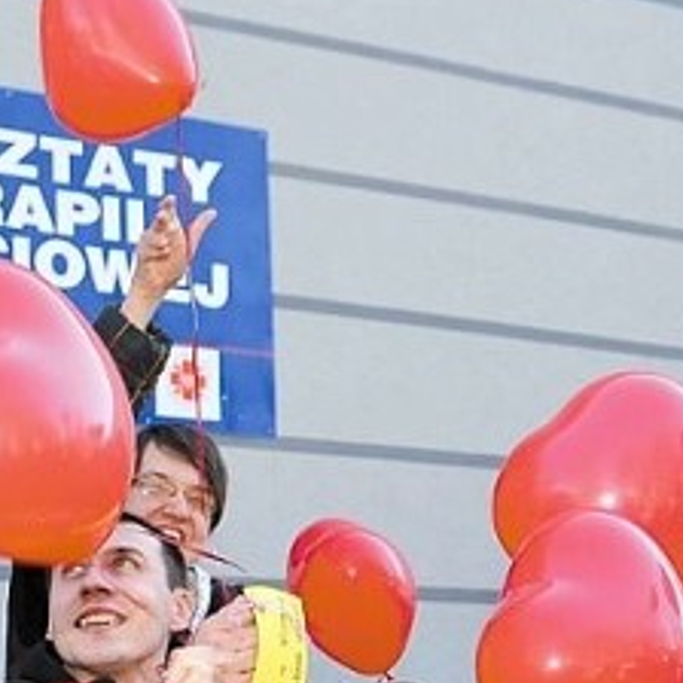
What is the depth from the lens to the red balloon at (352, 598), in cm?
436.3
